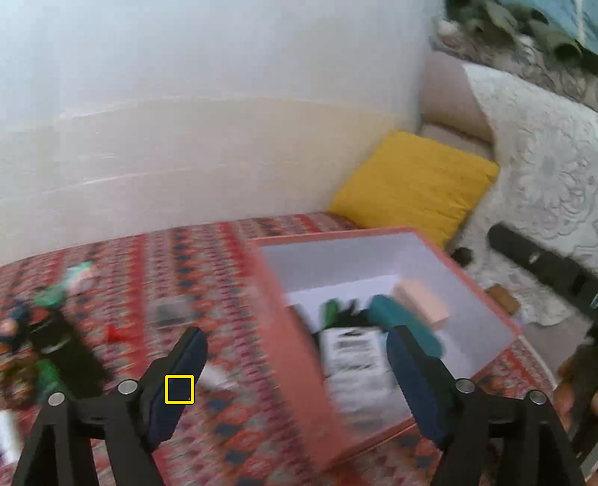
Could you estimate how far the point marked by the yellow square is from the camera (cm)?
approximately 7.4 cm
